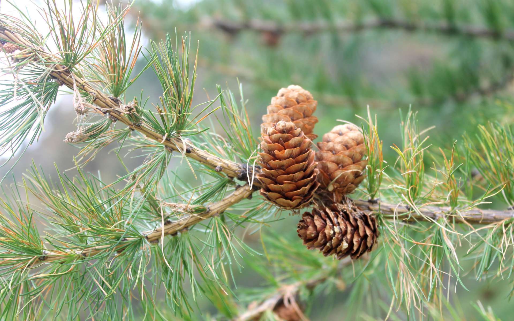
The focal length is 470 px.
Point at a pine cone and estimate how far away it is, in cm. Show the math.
Position in the image: (287, 167)
Endpoints: (282, 122), (292, 208)
Size in the image = √((292 − 282)² + (208 − 122)²) = 87 px
True size ≈ 3.3 cm
Distance = focal length × true size ÷ size in the image = 470 × 3.3 ÷ 87 = 17.8 cm
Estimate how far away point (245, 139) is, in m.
0.202
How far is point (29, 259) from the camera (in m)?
0.171
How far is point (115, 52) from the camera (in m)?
0.168
